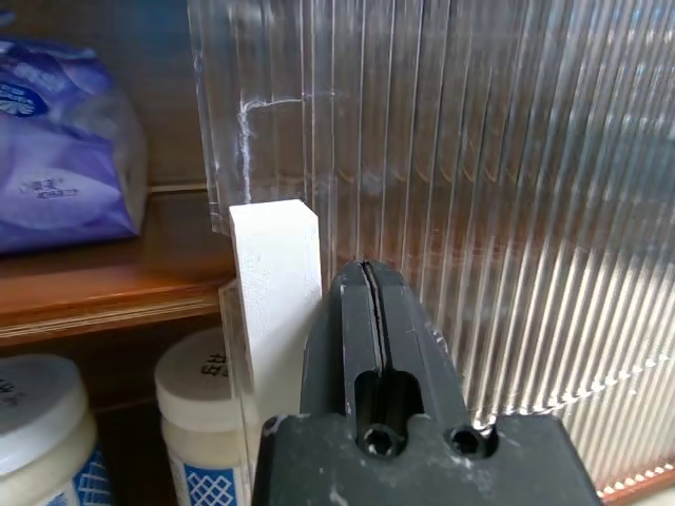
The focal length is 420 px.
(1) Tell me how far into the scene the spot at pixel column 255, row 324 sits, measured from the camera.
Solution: Roughly 94 mm.
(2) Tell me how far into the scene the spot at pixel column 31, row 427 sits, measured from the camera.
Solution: Roughly 176 mm.
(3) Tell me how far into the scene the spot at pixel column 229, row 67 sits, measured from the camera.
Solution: Roughly 106 mm.
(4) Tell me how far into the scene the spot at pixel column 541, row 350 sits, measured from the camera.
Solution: Roughly 196 mm.
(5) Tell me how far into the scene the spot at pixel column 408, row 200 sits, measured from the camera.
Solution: Roughly 141 mm.
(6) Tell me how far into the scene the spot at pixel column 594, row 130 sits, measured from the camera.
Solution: Roughly 155 mm.
